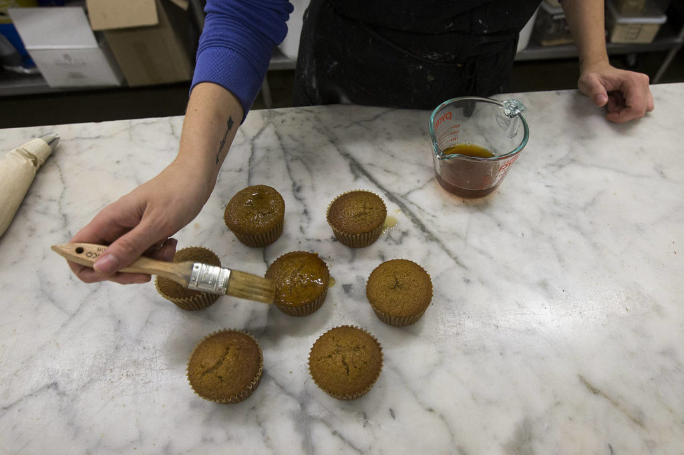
| the white box at column 65, row 47 longest visible dimension | 271mm. |
| the cupcake at column 226, row 367 width, estimated | 73mm. |
| estimated width of the cupcake paper liner at column 240, row 393 | 71mm. |
| grip width for the glass measuring cup at column 476, row 143 | 109mm. |
